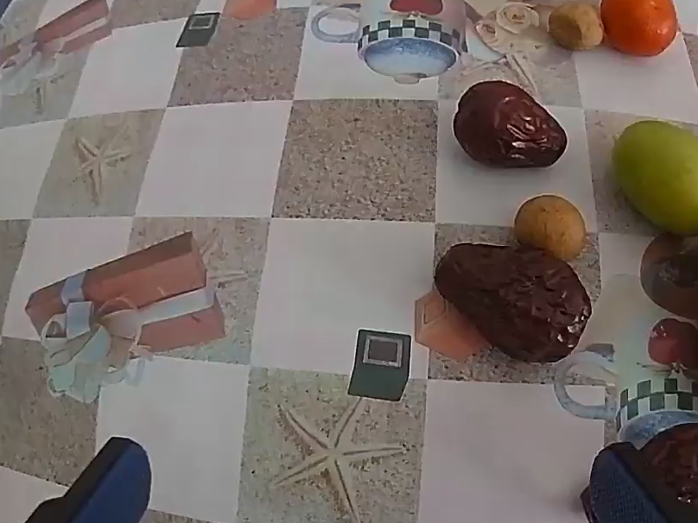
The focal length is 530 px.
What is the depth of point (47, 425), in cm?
19.4
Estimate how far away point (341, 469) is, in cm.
17.9
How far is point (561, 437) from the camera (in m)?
0.172
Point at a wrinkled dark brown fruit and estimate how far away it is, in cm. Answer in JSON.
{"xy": [522, 296], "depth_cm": 16.5}
